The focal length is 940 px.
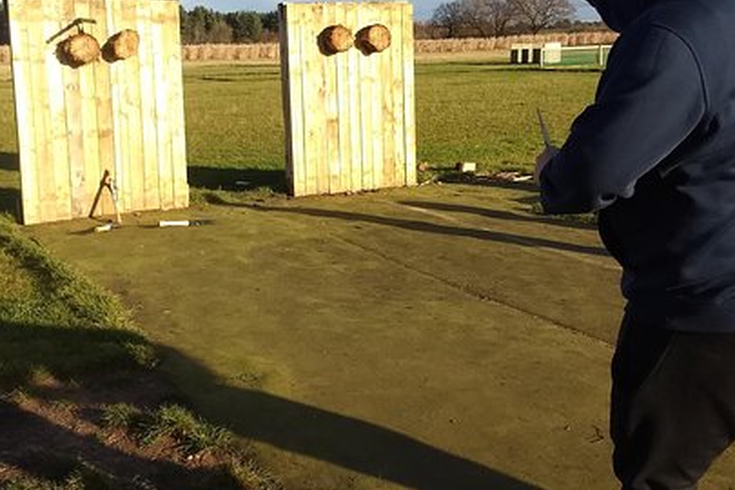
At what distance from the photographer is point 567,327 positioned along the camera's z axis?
5.55 meters

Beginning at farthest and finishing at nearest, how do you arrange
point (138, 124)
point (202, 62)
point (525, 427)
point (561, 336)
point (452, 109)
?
point (202, 62), point (452, 109), point (138, 124), point (561, 336), point (525, 427)

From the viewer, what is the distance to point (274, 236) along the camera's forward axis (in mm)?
8163

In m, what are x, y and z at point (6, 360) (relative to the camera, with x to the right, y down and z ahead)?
(-1.90, 0.61, 4.84)

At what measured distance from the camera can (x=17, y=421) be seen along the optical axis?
4139 millimetres

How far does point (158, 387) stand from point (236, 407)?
1.61 ft

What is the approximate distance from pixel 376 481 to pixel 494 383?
1.19 meters

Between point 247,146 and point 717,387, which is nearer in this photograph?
point 717,387

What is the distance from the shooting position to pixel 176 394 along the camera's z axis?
4.44 metres

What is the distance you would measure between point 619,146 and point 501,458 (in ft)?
6.88

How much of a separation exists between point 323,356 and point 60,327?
163cm

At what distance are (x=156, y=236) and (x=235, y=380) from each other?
12.8ft

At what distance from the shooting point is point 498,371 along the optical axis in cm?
481

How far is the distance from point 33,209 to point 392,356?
5.22 m

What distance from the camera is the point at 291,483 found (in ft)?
11.8

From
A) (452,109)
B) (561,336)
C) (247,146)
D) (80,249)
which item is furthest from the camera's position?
(452,109)

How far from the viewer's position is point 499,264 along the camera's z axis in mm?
7101

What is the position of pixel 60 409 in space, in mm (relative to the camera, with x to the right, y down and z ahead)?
(-1419, 762, 4280)

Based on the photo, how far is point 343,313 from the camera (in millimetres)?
5850

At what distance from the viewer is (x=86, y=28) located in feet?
29.5

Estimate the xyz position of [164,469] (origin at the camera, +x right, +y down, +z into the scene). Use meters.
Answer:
(-0.80, 0.88, 3.69)

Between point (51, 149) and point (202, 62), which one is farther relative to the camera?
point (202, 62)

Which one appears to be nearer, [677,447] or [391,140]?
[677,447]
